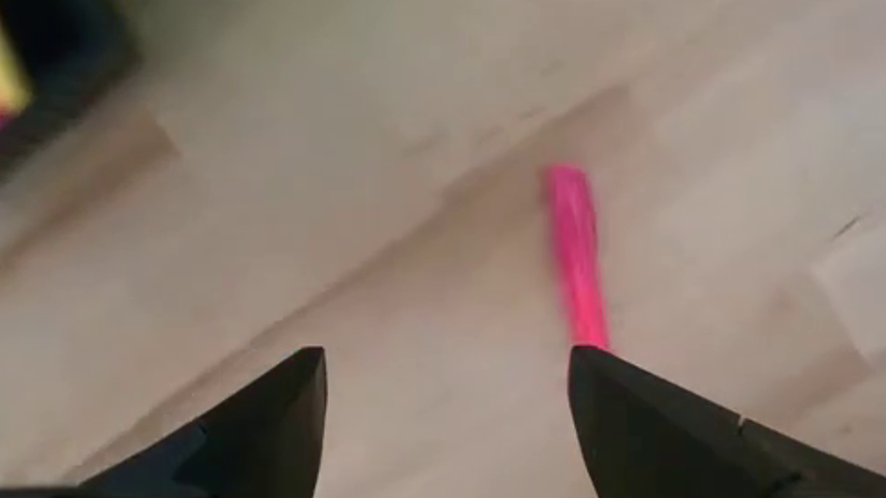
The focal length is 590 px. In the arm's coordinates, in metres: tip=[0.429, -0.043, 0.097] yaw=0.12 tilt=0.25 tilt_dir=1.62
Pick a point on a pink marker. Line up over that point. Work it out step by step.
Pink marker: at (569, 196)
Going straight down, the gripper lands at: (424, 299)
Offset right in the picture ≈ 0.048 m
Offset up in the picture ≈ 0.037 m
Picture right, in the arm's axes = (cos(yaw), sin(yaw)) = (cos(0.12), sin(0.12)) = (0.993, 0.120)
Picture up, in the arm's axes = (-sin(yaw), cos(yaw)) = (-0.120, 0.993)
Move = offset right × picture right + offset up × picture up = 0.048 × (0.993, 0.120) + 0.037 × (-0.120, 0.993) = (0.043, 0.043) m
New position = tip + move = (0.429, -0.043) + (0.043, 0.043) = (0.472, 0.000) m
Length of the move = √(0.043² + 0.043²) = 0.061 m
Lined up already (within 0.02 m)? 0.061 ≥ 0.02, so no
